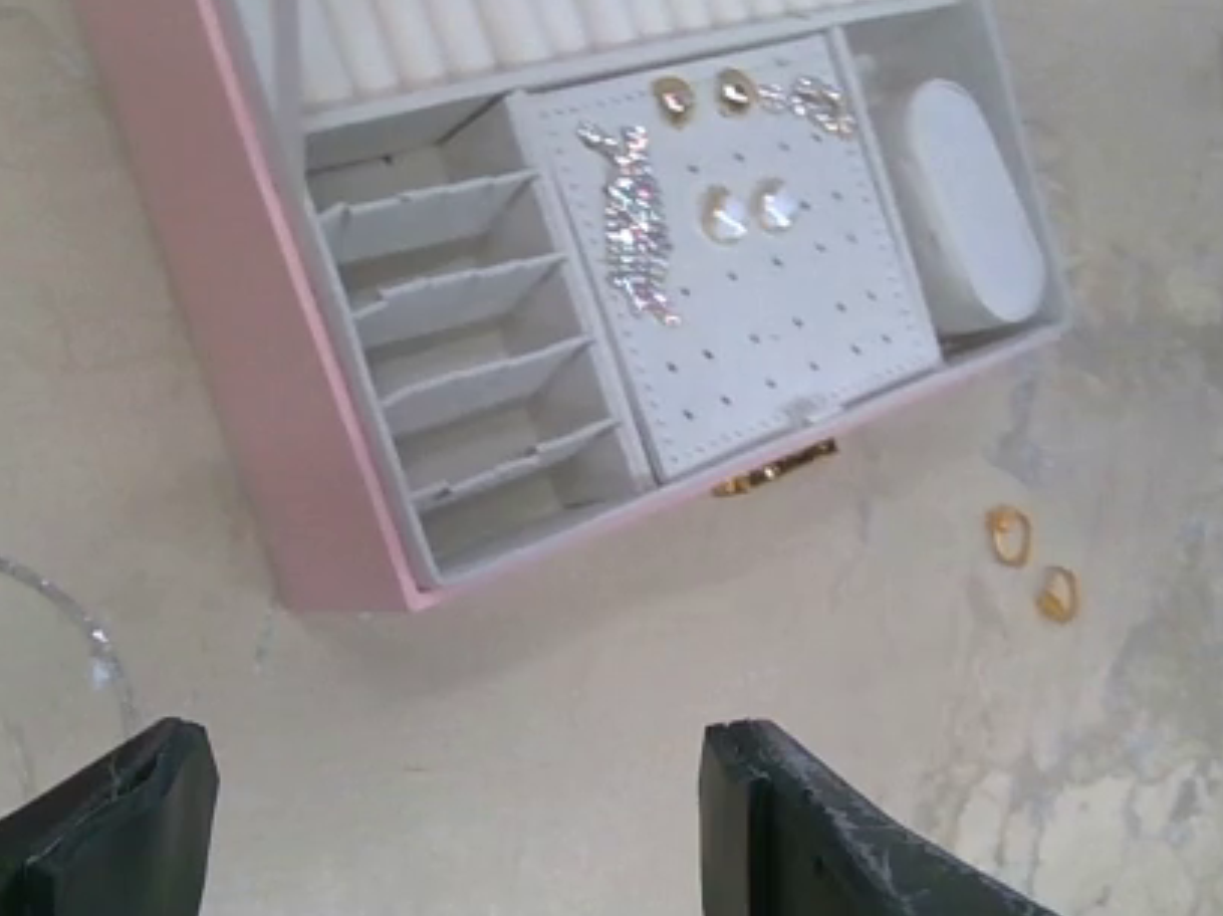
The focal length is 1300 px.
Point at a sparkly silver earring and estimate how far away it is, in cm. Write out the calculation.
Position in the image: (631, 200)
Edge pixels: (615, 137), (652, 317)
Size in pixels = sqrt((652 - 615)**2 + (317 - 137)**2) = 184 px
Physical size ~ 4.4 cm
Depth = focal length * physical size / size in pixels = 1300 * 4.4 / 184 = 31.1 cm
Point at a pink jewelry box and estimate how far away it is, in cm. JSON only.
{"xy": [293, 194], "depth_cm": 26.0}
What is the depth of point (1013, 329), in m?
0.380
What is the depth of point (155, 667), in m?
0.324
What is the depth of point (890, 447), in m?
0.456
